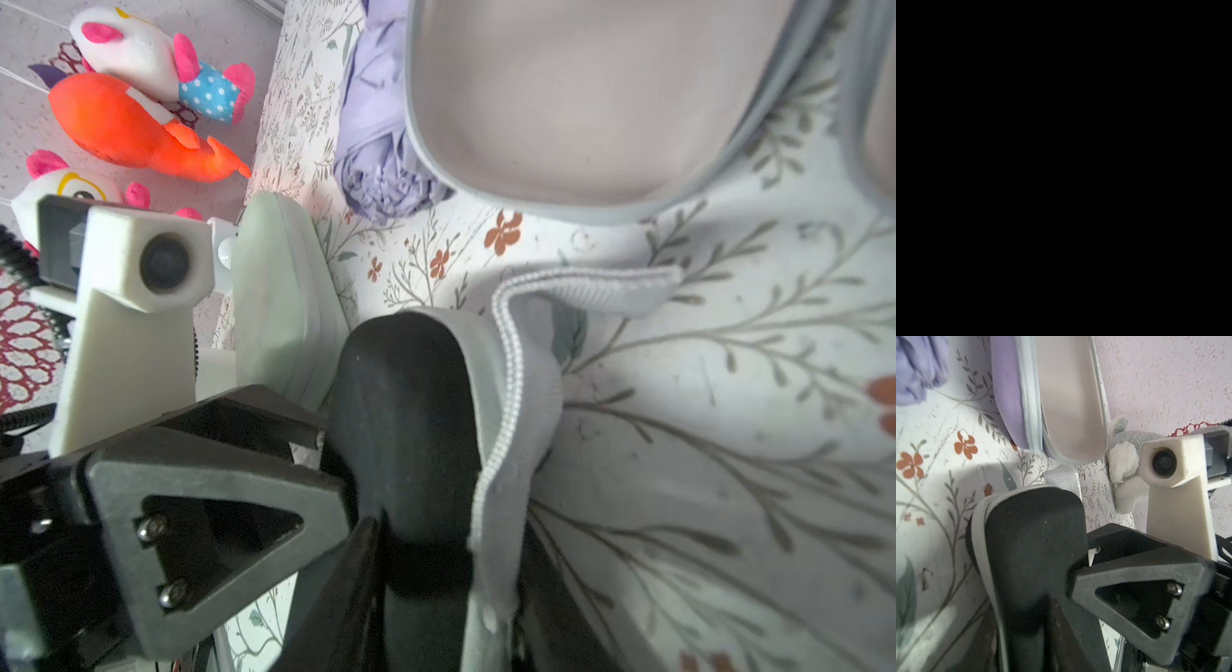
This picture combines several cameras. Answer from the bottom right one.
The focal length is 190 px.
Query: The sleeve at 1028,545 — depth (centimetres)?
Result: 8.6 cm
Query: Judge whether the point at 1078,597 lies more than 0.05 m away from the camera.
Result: Yes
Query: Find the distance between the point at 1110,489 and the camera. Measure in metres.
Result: 0.414 m
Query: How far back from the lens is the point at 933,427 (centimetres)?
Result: 8.3 cm
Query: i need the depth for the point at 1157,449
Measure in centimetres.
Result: 14.5 cm
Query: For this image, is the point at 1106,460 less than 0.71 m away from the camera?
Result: Yes
